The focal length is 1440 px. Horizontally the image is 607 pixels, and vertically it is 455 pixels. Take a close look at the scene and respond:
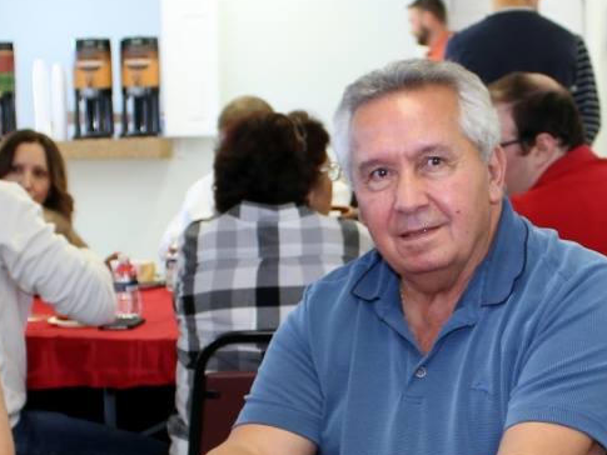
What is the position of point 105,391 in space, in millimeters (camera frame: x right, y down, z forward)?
(-577, 482, 4234)

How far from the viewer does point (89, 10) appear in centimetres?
1037

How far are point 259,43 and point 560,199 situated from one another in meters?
6.59

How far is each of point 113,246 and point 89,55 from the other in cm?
142

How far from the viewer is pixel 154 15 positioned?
10381 mm

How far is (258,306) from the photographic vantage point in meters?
3.60

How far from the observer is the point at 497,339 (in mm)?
2184

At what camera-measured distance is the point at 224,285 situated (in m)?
3.59

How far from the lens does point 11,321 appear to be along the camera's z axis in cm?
396

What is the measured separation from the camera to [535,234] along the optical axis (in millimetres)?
2333

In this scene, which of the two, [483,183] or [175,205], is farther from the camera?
[175,205]

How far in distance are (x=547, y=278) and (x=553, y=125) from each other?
2.03 m

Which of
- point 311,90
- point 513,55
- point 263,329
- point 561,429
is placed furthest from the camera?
point 311,90

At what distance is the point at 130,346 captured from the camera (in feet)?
13.5

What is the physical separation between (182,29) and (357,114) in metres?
7.75

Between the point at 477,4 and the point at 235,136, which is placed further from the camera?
the point at 477,4

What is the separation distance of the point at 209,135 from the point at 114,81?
74 centimetres

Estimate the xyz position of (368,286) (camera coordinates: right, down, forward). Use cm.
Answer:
(11, 10, 233)

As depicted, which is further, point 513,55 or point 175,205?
point 175,205

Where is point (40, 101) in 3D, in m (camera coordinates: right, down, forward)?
(-1.76, -0.84, 9.91)

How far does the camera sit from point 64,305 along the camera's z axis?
4007mm

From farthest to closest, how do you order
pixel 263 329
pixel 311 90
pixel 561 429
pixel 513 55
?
pixel 311 90, pixel 513 55, pixel 263 329, pixel 561 429

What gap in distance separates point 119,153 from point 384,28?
2.14m
